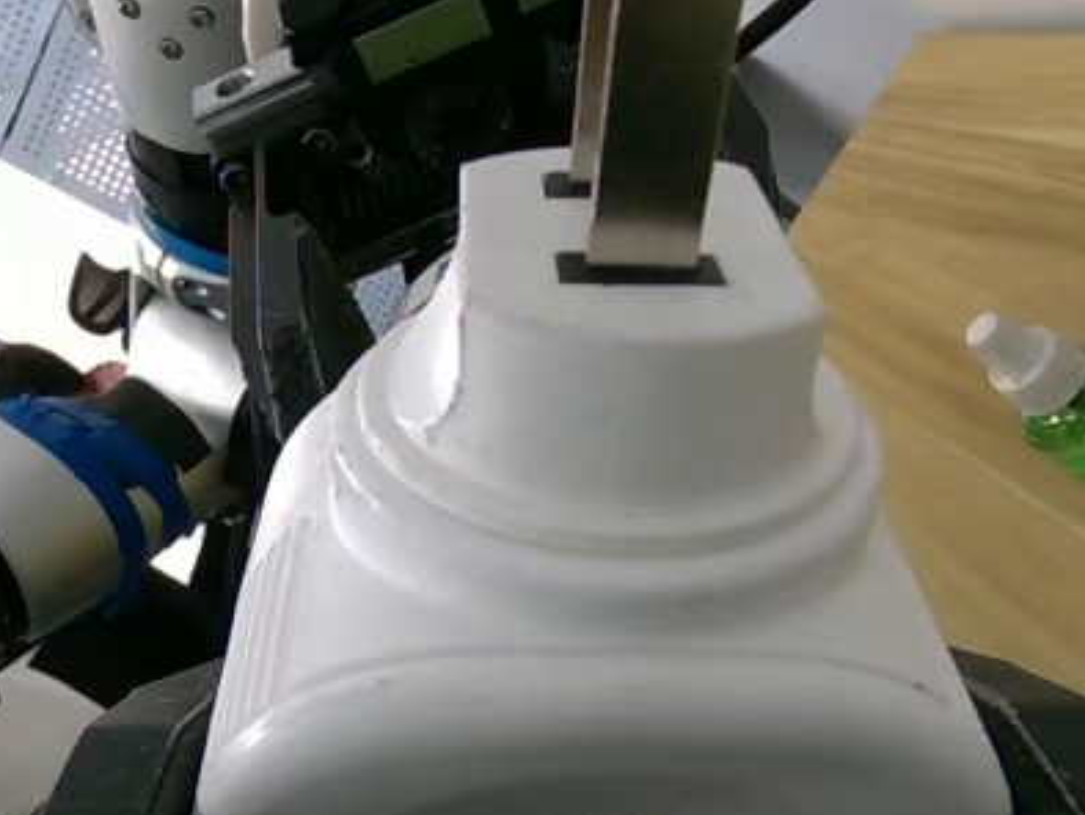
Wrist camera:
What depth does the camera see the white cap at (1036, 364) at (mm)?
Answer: About 400 millimeters from the camera.
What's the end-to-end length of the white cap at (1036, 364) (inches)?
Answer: Maybe 1.8 inches.
